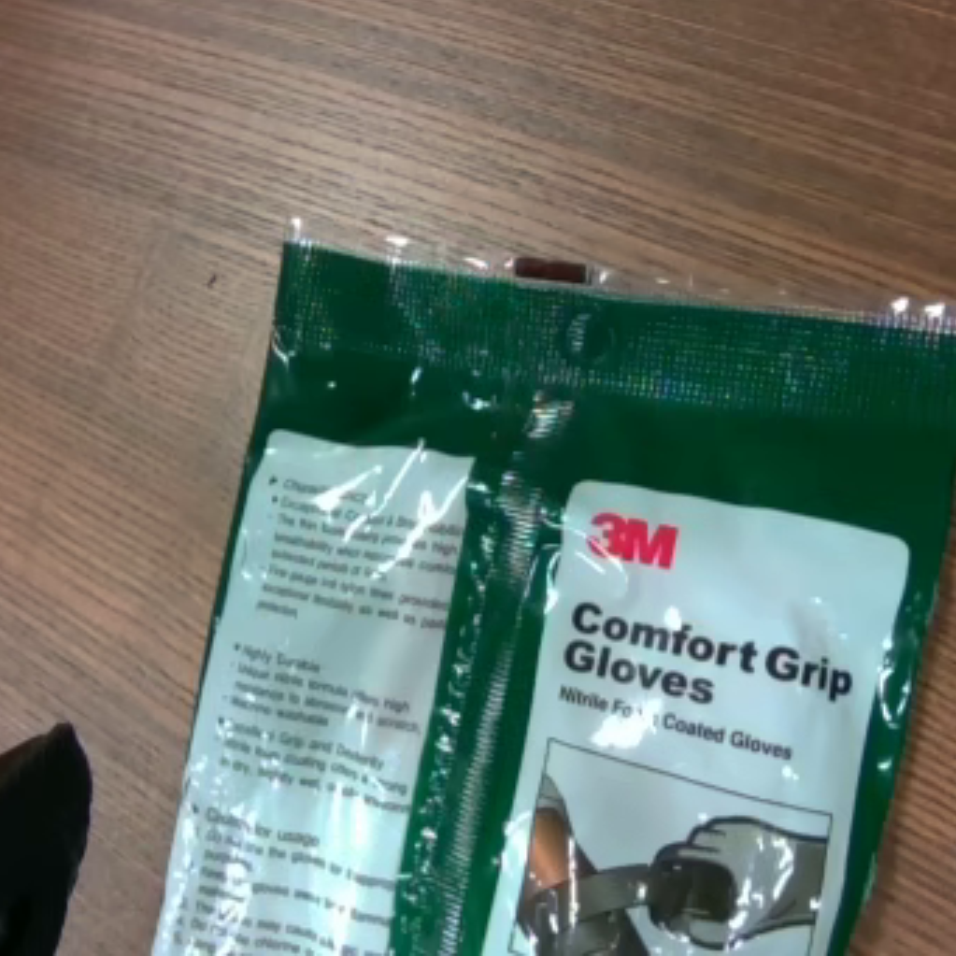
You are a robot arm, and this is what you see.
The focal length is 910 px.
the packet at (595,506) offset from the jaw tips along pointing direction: 3 inches.
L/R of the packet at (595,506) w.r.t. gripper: Right.
